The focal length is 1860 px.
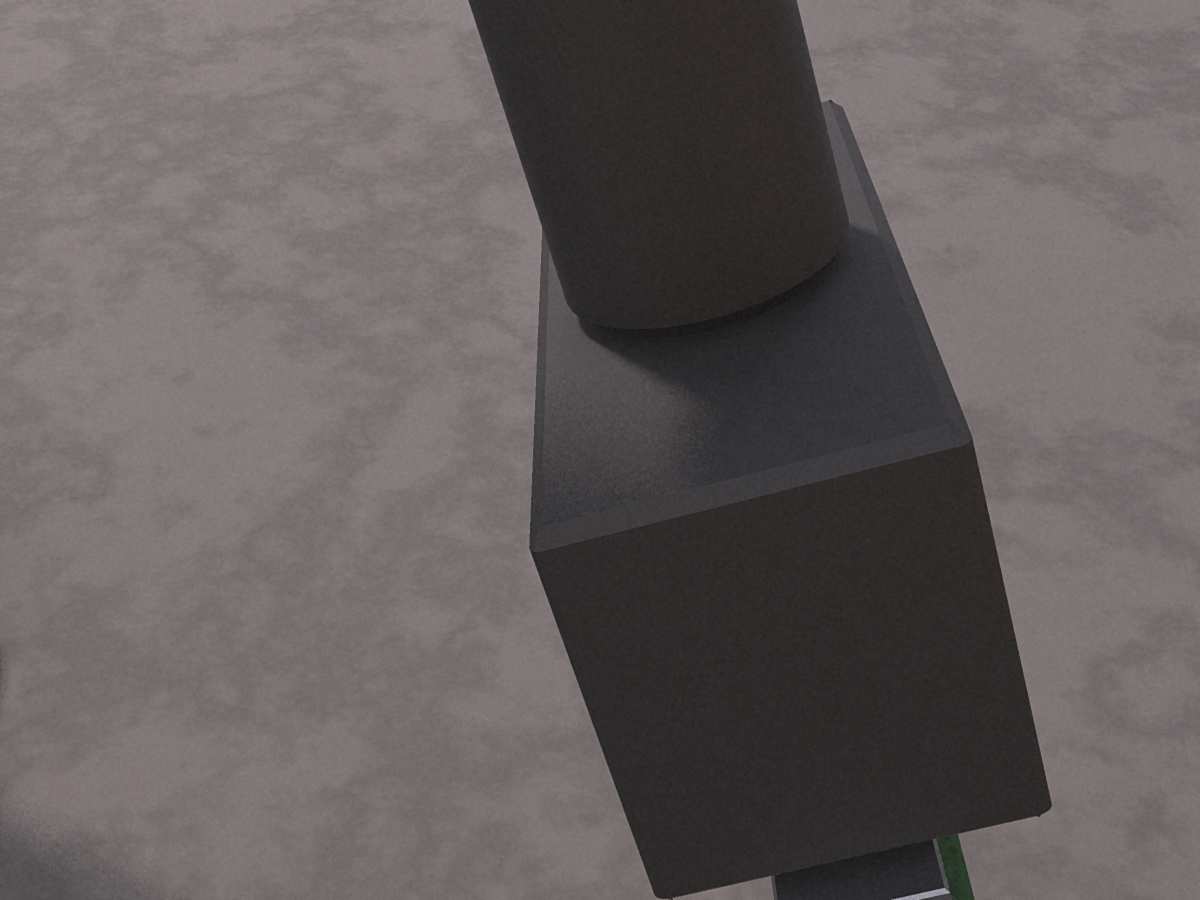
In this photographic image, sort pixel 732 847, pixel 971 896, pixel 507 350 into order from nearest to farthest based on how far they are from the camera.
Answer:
1. pixel 732 847
2. pixel 971 896
3. pixel 507 350

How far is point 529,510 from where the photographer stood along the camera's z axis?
0.57 meters

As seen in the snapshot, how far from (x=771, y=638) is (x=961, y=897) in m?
0.09

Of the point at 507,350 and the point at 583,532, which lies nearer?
the point at 583,532

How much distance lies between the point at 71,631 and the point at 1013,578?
27.4 centimetres

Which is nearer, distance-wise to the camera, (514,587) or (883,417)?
(883,417)

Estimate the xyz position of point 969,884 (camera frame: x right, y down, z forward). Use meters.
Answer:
(0.056, 0.066, 0.282)

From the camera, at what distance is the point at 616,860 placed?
468mm

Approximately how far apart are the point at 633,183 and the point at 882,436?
4.8cm

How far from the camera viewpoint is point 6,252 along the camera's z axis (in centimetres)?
67.7

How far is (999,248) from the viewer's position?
0.69m

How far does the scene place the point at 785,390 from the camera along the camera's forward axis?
0.23m

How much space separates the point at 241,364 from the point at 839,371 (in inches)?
16.85

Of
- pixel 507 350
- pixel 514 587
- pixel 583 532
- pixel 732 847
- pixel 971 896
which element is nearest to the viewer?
pixel 583 532

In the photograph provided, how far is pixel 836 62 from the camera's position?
0.80 meters

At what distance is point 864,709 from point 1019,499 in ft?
1.20

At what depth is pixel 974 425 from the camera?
0.60 metres

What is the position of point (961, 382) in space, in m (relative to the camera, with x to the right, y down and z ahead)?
(0.121, -0.023, 0.623)

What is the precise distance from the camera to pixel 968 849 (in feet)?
1.55

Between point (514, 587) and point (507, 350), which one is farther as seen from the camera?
point (507, 350)

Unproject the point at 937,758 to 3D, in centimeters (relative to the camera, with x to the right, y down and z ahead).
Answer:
(4.1, 3.8, 22.8)

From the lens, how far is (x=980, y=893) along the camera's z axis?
46.1 cm
